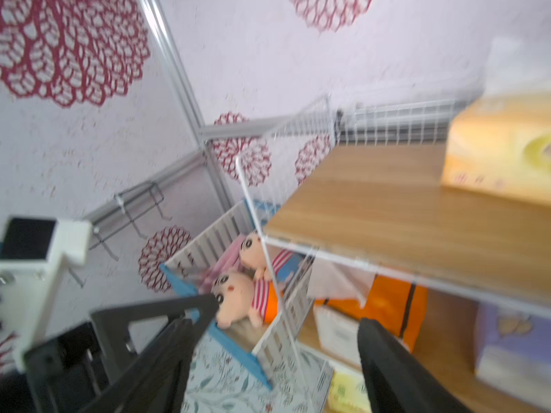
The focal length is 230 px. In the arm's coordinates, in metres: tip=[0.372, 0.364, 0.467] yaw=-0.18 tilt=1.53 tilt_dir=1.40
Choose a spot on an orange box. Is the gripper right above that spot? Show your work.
Orange box: pixel (529, 144)
Spot straight below the gripper: (295, 383)
Offset right in the image ≈ 0.173 m
Offset up in the image ≈ 0.093 m
Image right, in the arm's axes = (cos(yaw), sin(yaw)) = (cos(-0.18), sin(-0.18)) = (0.984, -0.179)
Image up, in the arm's axes = (-sin(yaw), cos(yaw)) = (0.179, 0.984)
Move = offset right × image right + offset up × image up = 0.173 × (0.984, -0.179) + 0.093 × (0.179, 0.984) = (0.187, 0.061) m
New position = tip + move = (0.372, 0.364) + (0.187, 0.061) = (0.559, 0.425) m
Distance to move = √(0.187² + 0.061²) = 0.197 m
Lined up (within 0.02 m)? 0.197 ≥ 0.02, so no
